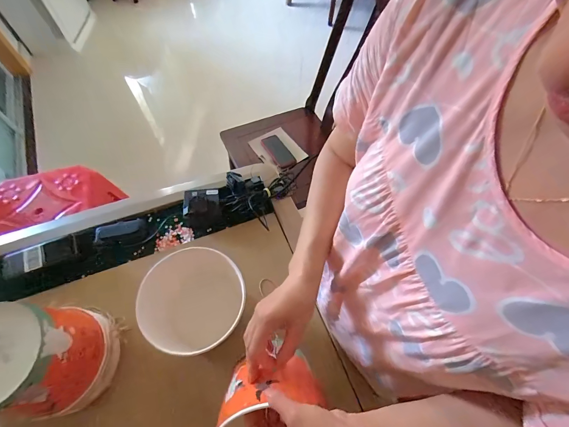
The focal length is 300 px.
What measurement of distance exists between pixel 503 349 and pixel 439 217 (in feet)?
0.356

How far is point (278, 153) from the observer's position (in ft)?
3.851

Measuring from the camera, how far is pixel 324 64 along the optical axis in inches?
46.28

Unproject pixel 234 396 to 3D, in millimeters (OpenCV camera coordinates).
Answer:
(-64, 235, 380)

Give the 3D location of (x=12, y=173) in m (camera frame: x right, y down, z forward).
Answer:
(-1.696, -0.249, 1.842)

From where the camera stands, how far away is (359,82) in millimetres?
315

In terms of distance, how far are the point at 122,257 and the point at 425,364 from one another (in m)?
0.584

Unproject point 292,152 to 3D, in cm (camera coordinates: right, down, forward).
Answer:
(2.9, -24.4, 117.9)

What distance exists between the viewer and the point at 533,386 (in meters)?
0.222

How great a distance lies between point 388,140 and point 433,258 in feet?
0.386

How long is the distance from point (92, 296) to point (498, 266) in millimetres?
647

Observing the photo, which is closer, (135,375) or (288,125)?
(135,375)

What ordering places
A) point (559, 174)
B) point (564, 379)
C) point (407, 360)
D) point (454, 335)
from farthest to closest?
1. point (407, 360)
2. point (454, 335)
3. point (564, 379)
4. point (559, 174)

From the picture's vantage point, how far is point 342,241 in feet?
1.253

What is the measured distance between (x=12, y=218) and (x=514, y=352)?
1.132 meters

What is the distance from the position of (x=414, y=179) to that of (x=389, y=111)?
0.073m

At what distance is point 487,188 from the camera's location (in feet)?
0.704

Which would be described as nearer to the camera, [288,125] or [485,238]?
[485,238]

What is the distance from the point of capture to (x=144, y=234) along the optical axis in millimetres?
648

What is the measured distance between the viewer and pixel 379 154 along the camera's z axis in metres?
0.300

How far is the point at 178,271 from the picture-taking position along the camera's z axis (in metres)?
0.607

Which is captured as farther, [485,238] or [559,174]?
[485,238]

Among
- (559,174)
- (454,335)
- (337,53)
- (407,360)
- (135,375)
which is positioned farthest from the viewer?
(337,53)
